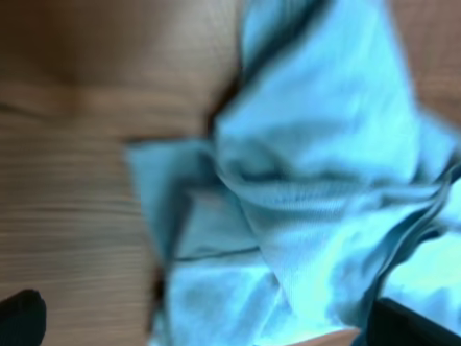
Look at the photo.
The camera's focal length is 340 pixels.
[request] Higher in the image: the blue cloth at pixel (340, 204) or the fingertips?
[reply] In the image, the blue cloth at pixel (340, 204) appears higher than the fingertips.
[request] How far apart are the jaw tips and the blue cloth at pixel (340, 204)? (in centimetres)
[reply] Around 9.1 cm, I'd say.
